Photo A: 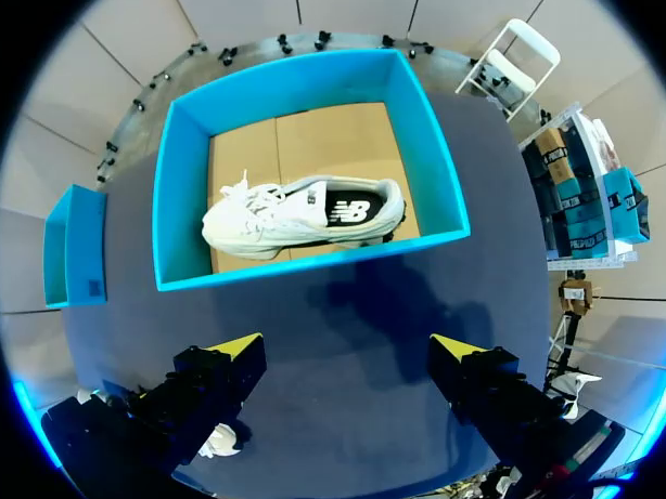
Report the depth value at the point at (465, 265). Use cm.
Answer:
34.5 cm.
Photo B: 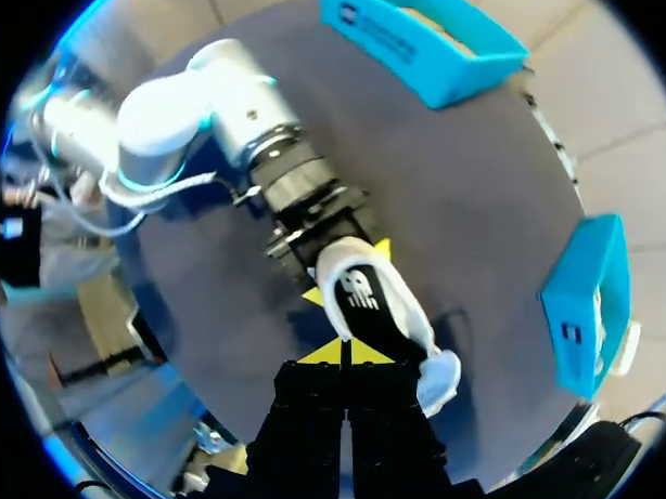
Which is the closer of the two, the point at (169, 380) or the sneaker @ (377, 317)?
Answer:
The sneaker @ (377, 317).
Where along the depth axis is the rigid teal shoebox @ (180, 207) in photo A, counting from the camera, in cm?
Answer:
28.4 cm.
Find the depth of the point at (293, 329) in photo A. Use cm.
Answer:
34.7 cm.
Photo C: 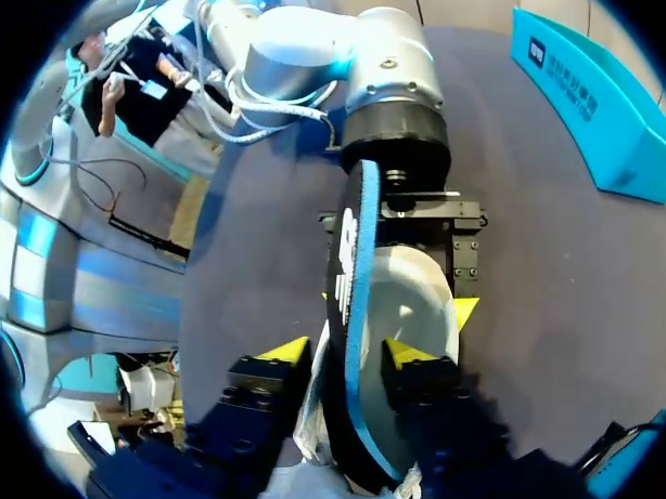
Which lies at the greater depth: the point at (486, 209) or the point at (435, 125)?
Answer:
The point at (486, 209).
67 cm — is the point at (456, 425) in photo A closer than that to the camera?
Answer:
Yep.
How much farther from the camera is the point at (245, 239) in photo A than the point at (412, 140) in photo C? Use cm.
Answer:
18.9 cm.
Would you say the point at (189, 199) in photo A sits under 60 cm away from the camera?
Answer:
Yep.
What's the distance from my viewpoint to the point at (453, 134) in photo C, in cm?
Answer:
23.5 cm.
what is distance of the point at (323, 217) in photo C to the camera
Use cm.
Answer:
19.4 cm.
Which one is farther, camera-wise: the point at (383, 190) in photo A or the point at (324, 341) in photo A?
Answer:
The point at (324, 341) in photo A.
